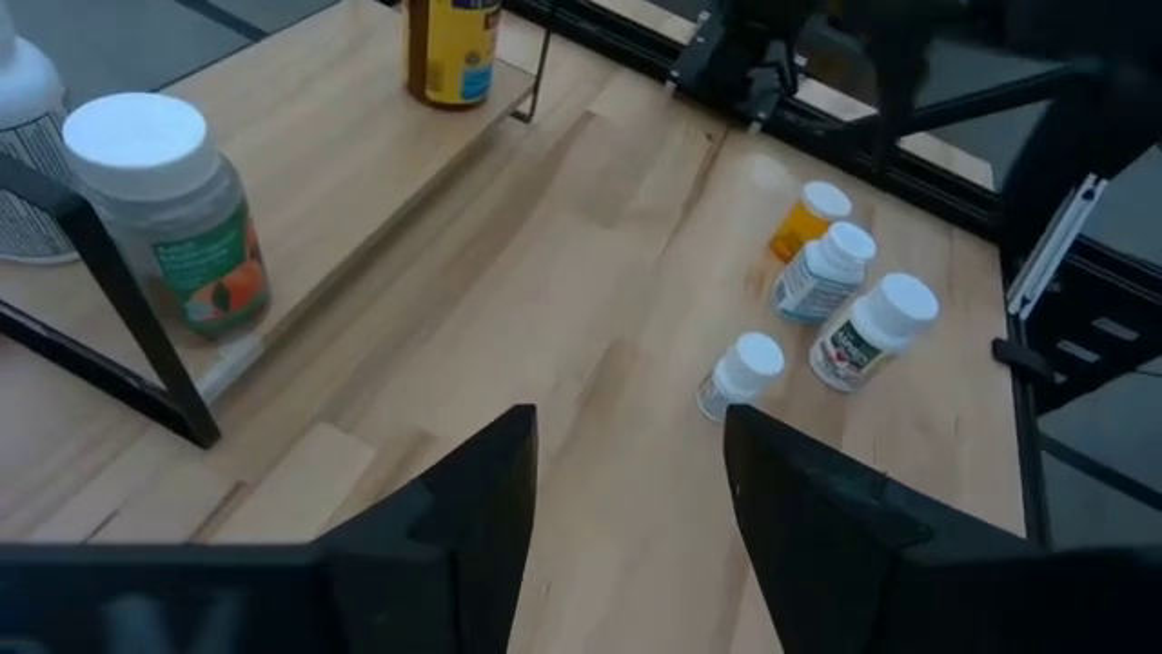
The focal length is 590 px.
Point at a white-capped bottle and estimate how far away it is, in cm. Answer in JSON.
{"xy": [868, 335], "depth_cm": 43.1}
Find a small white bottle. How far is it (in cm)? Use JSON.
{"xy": [825, 273], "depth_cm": 46.7}
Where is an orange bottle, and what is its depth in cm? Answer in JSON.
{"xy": [821, 208], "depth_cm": 51.1}
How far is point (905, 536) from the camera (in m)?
0.06
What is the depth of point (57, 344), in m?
0.32
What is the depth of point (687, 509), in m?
0.39
